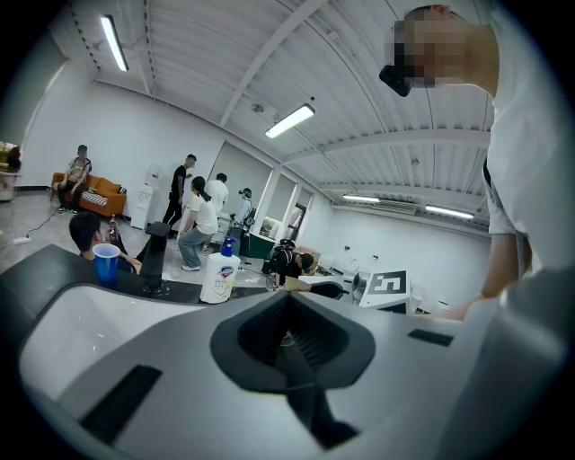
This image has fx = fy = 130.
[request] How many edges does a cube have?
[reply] Twelve
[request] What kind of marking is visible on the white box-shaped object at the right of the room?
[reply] It bears a black-and-white square marker with a blocky pattern.
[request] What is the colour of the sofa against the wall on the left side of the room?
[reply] Orange-brown
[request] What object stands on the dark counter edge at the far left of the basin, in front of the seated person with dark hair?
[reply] It is a plastic cup.
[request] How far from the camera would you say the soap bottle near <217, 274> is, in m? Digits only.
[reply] 0.32
